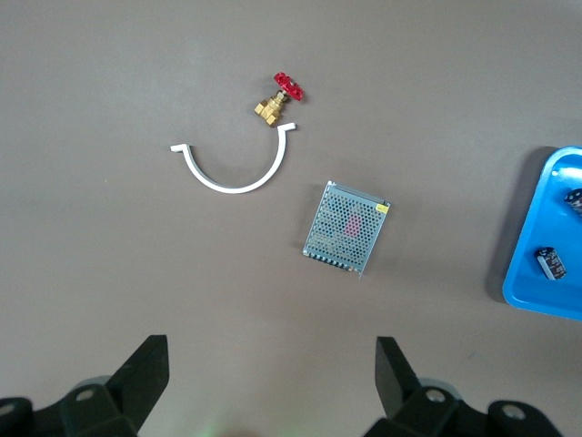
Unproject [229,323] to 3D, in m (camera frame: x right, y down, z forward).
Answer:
(-0.116, 0.182, 0.633)

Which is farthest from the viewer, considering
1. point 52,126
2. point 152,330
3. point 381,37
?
point 152,330

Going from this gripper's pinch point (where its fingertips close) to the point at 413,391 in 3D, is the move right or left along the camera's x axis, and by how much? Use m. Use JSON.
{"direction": "right", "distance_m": 0.049}

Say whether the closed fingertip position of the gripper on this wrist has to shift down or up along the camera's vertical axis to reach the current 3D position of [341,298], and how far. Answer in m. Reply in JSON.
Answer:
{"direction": "down", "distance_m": 0.070}

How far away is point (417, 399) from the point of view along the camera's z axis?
104 millimetres

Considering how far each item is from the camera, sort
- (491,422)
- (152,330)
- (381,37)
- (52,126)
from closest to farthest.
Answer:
1. (491,422)
2. (381,37)
3. (52,126)
4. (152,330)

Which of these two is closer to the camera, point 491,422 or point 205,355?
point 491,422

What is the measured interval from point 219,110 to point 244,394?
0.514 m

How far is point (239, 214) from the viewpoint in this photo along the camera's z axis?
1.941ft

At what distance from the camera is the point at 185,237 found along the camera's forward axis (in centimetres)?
60.4

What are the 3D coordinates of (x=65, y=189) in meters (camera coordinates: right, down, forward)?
(-0.389, -0.056, 0.597)

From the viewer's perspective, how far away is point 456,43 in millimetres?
523

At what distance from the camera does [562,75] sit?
0.525 meters

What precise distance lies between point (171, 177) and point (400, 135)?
37.8 cm

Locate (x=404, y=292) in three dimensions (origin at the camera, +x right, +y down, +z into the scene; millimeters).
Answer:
(190, 121, 607)

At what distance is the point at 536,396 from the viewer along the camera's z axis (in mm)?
636

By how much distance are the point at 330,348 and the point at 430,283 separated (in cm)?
21.0

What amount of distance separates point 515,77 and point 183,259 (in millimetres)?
605

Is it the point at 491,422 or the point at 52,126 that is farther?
the point at 52,126

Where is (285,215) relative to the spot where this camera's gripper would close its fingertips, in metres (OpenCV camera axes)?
(-0.003, -0.074, 0.424)

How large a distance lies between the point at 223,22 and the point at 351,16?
7.62 inches

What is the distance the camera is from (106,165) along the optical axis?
0.585 m

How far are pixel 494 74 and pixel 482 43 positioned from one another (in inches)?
1.92

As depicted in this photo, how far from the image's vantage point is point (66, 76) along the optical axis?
1.832 feet

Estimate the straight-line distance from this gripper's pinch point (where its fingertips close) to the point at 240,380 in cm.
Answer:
55.1

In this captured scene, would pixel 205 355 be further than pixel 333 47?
Yes

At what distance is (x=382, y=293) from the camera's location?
0.609 metres
